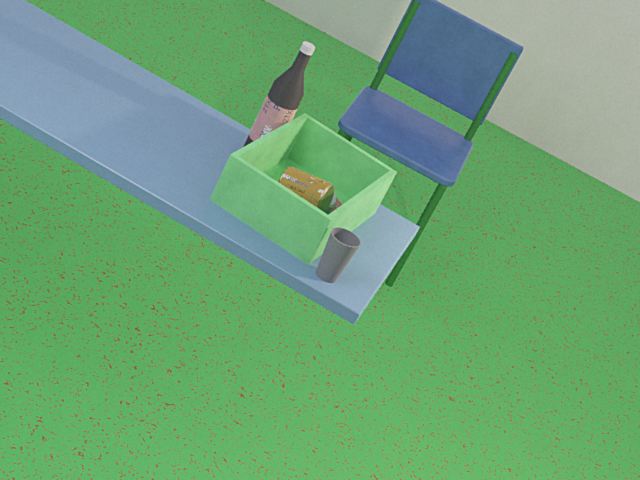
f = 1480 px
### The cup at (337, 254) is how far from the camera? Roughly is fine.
3.1 m

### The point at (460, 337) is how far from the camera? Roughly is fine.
5.0 m

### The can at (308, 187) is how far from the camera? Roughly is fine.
3.2 m

